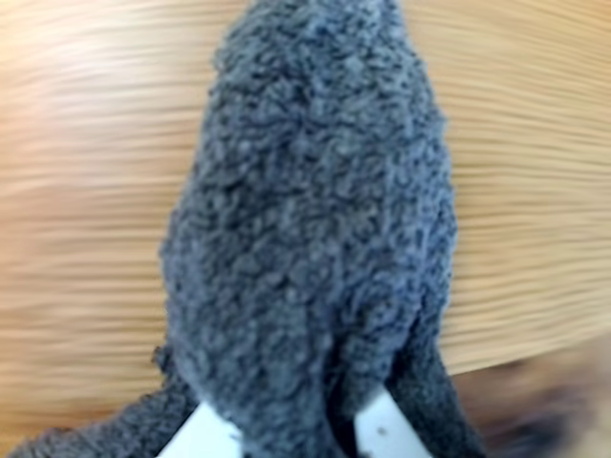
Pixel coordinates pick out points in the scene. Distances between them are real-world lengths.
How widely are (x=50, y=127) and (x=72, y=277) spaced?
5.5 cm

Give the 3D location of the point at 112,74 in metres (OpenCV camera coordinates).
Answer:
(-0.068, -0.057, 0.085)

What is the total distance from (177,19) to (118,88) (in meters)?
0.034

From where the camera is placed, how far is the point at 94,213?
8.7cm

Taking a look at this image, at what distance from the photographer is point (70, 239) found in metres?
0.086

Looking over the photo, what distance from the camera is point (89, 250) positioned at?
8.8cm

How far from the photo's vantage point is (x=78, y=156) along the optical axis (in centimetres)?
8.5

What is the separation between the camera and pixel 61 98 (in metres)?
0.083

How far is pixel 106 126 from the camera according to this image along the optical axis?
0.086 m

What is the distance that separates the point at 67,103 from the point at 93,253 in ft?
0.181

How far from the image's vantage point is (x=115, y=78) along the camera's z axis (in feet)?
0.280

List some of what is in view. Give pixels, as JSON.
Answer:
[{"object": "cloth", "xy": [305, 239]}]

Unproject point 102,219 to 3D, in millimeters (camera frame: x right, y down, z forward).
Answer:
(-73, -3, 88)

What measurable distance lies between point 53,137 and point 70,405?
10.5 centimetres

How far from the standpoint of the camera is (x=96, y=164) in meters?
0.086
